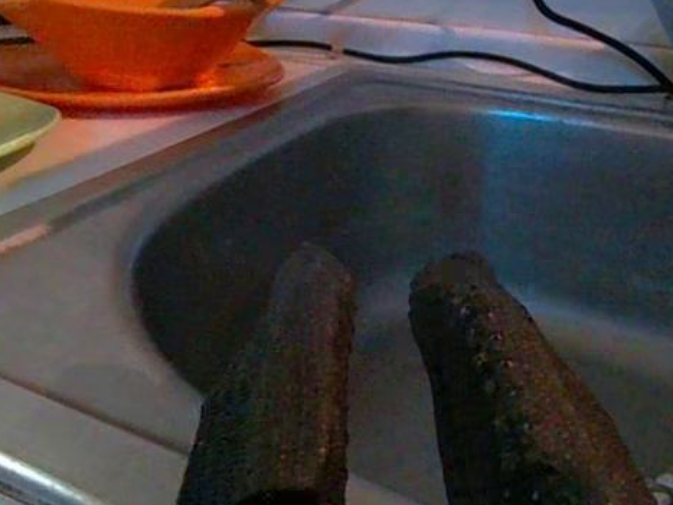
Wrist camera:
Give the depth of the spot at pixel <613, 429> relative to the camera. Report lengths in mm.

64

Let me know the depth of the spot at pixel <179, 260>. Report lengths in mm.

234

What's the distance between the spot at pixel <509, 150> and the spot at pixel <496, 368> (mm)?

363

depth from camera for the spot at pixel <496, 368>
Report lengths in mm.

69

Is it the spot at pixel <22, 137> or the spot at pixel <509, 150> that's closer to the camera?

spot at pixel <22, 137>

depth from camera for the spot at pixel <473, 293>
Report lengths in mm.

82

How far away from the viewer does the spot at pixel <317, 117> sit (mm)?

363

